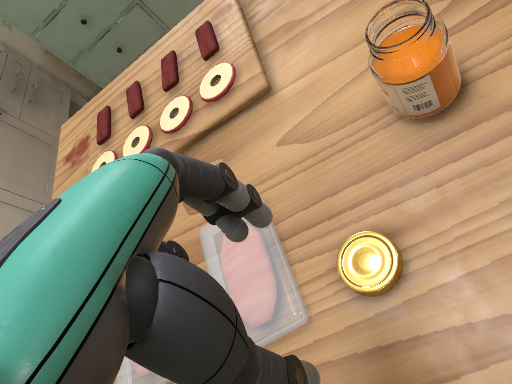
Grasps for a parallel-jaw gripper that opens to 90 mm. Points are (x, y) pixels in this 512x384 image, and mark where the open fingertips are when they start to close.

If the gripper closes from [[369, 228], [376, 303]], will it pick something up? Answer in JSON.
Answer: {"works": true}

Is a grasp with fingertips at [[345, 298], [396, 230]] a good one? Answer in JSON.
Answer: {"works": true}

